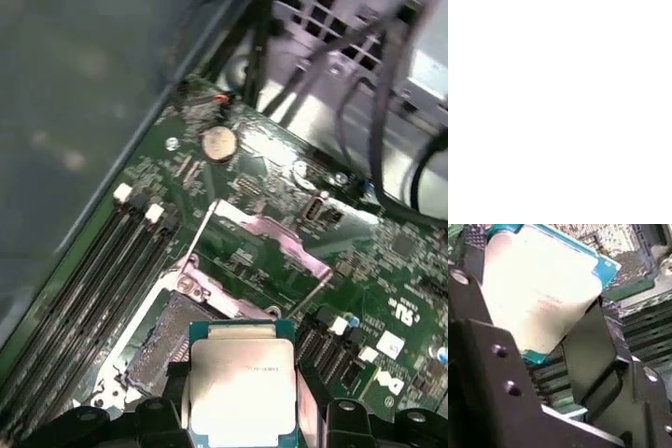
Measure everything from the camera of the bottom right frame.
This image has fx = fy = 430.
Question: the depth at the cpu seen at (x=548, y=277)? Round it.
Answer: Approx. 14 centimeters

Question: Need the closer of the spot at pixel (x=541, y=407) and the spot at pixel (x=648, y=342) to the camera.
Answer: The spot at pixel (x=541, y=407)

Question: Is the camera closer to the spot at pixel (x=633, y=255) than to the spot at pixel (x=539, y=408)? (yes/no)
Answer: No

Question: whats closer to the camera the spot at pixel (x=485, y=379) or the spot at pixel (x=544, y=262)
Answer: The spot at pixel (x=485, y=379)

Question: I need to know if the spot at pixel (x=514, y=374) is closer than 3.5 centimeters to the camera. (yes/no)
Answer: No

